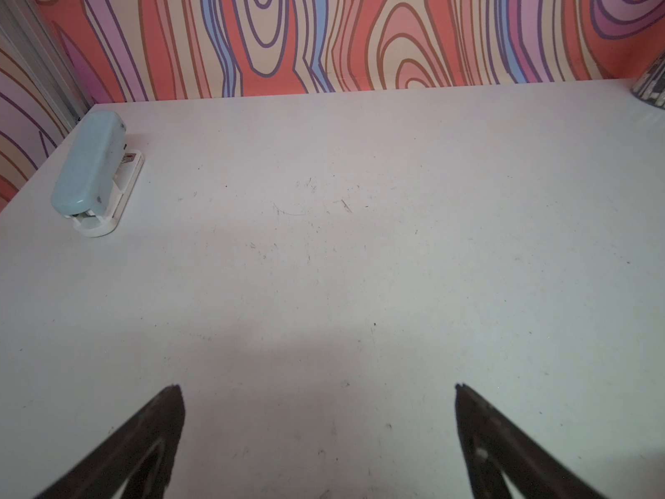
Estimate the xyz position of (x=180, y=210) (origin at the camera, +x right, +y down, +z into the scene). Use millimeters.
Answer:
(-134, -32, 235)

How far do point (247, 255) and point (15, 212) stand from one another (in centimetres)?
22.6

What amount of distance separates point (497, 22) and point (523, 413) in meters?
0.43

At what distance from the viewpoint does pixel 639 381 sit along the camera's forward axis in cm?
16.5

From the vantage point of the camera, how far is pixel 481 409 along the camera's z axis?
0.08 metres

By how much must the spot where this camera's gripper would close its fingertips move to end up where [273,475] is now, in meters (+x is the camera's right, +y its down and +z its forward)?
(-0.022, 0.052, 0.037)

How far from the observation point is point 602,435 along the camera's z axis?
5.87 inches

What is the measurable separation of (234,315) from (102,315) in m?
0.09

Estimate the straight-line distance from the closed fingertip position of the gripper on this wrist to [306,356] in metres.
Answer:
0.07

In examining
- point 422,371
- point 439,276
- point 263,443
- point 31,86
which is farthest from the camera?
point 31,86

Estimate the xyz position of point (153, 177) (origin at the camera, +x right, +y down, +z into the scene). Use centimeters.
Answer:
(-17.6, -6.6, 26.2)

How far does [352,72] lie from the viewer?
38.6 centimetres

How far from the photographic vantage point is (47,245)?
0.689ft

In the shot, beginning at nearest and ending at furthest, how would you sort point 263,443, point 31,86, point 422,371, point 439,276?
point 263,443 < point 422,371 < point 439,276 < point 31,86

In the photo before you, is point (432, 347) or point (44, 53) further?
point (44, 53)

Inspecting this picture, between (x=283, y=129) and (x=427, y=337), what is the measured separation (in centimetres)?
25.6

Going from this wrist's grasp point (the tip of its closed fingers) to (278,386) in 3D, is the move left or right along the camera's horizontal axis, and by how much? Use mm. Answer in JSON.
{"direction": "left", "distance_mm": 24}

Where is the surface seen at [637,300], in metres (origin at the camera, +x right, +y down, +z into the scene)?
(0.198, 0.031, 0.196)

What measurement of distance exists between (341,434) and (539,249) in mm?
190

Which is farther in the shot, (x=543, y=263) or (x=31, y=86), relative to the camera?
(x=31, y=86)

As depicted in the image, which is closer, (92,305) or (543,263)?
(92,305)

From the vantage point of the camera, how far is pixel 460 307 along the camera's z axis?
0.19 m

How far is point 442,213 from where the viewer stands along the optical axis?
0.786ft

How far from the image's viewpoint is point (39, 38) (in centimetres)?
30.8

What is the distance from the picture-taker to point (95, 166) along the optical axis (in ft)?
0.69

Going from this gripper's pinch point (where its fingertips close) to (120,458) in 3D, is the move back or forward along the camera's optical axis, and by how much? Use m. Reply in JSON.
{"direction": "back", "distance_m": 0.031}

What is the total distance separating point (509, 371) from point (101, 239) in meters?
0.30
